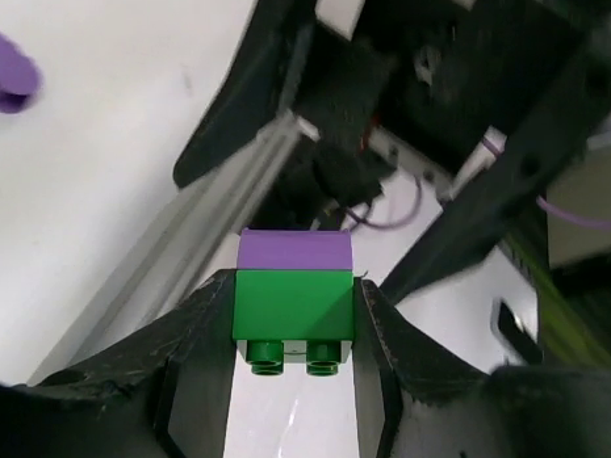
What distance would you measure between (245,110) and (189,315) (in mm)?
123

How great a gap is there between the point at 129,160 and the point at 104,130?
35mm

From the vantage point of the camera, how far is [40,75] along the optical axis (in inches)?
16.71

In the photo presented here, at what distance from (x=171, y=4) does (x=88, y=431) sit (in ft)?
2.108

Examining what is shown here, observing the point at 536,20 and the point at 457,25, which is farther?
the point at 457,25

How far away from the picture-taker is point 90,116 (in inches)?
18.87

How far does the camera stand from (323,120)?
9.55 inches

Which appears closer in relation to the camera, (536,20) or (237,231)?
(536,20)

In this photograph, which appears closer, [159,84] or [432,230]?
[432,230]

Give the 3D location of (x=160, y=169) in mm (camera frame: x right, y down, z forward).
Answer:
(-143, -58, 513)

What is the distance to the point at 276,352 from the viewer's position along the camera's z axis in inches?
5.36

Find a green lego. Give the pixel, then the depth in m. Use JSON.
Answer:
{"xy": [292, 305], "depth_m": 0.136}

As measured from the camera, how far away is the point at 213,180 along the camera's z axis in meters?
0.561

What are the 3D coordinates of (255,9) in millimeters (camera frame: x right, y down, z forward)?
(-19, -84, 198)

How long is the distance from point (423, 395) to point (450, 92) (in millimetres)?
160

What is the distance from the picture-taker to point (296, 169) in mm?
594

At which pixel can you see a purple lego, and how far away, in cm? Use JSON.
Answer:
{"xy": [296, 251], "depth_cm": 14.2}

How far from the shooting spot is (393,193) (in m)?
0.780

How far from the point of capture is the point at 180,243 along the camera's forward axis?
504mm
